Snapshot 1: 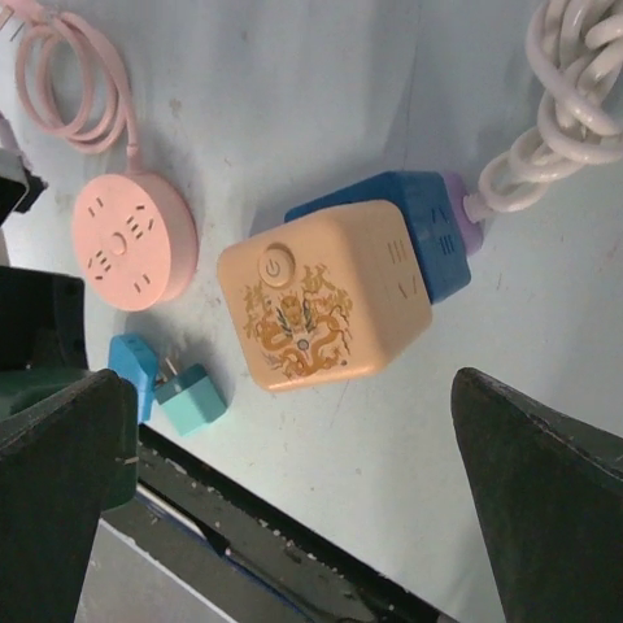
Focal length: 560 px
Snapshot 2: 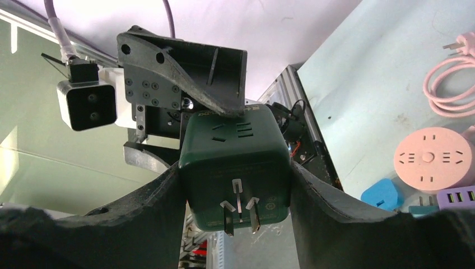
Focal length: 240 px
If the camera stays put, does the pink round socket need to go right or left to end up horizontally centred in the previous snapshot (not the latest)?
Right.
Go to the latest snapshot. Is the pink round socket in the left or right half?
Right.
